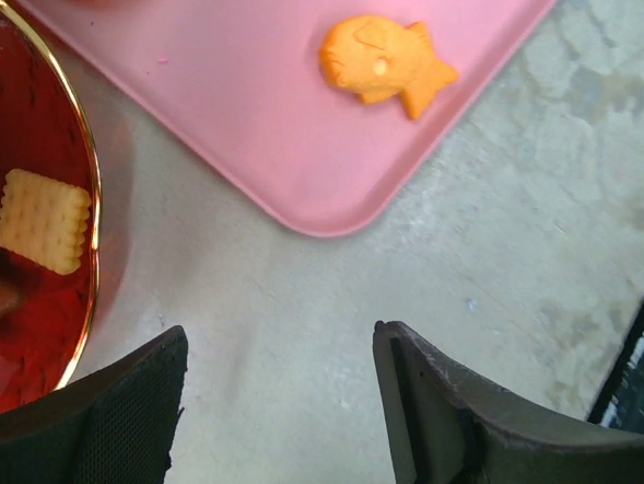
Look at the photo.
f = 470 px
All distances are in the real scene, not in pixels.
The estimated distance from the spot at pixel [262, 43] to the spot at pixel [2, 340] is 167 mm.
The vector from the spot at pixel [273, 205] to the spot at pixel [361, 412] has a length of 115 mm.
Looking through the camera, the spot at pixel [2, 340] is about 189 mm away.
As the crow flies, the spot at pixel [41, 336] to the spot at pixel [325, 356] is 126 mm.
